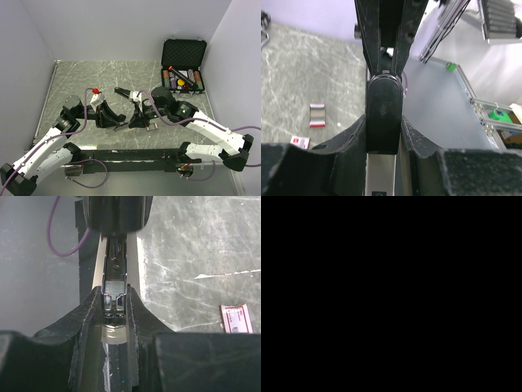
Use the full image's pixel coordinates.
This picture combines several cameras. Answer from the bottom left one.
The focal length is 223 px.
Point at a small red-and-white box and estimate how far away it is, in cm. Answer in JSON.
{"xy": [235, 317], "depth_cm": 35.1}
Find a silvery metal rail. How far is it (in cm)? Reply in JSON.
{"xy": [118, 300], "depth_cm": 13.4}
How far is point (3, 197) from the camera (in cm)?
57.6
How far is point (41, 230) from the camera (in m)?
0.513
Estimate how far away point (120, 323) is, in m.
0.133
